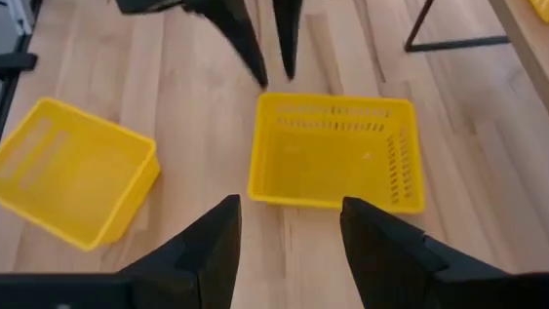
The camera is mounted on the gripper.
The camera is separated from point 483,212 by 0.33 metres.
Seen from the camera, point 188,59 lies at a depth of 0.42 metres.
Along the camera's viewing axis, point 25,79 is 0.41 metres out.
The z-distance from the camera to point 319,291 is 0.30 metres.
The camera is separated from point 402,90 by 0.39 metres.
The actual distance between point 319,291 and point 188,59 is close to 0.33 metres.
